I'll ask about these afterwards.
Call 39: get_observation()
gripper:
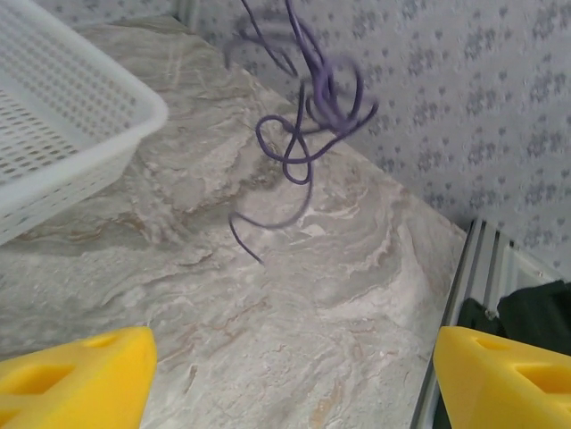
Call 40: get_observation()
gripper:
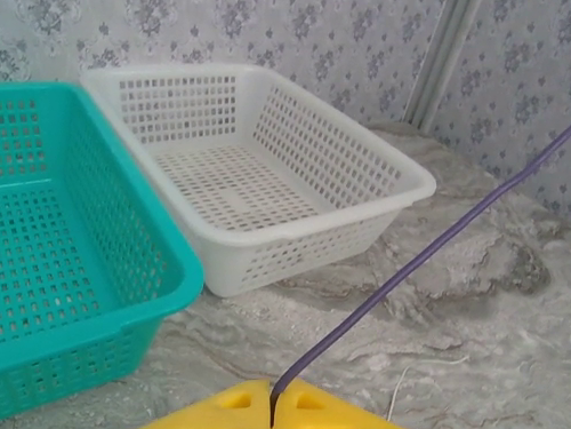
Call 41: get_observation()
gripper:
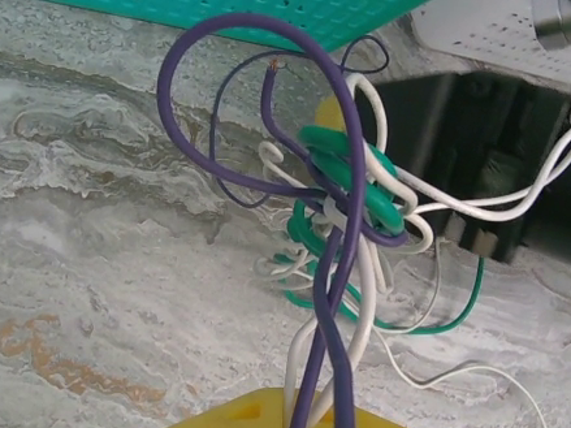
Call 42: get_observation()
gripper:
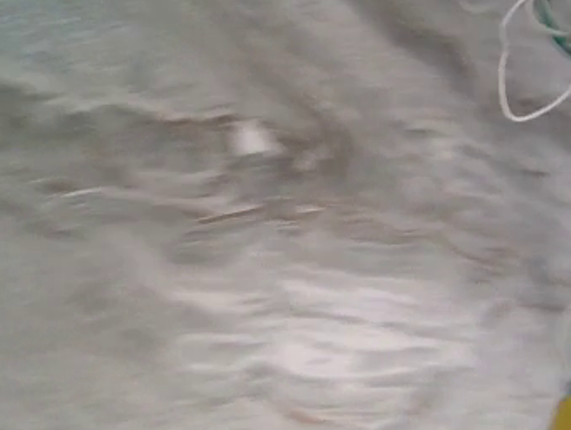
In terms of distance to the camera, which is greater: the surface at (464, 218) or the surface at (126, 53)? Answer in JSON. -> {"result": "surface at (464, 218)"}
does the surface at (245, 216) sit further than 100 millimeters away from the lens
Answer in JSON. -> {"result": true}
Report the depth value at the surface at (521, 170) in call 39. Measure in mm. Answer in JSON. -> {"result_mm": 573}
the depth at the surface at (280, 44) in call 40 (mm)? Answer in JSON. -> {"result_mm": 673}
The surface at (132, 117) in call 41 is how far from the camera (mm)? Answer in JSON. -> {"result_mm": 228}
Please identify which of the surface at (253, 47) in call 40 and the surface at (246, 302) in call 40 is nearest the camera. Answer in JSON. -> {"result": "surface at (246, 302) in call 40"}
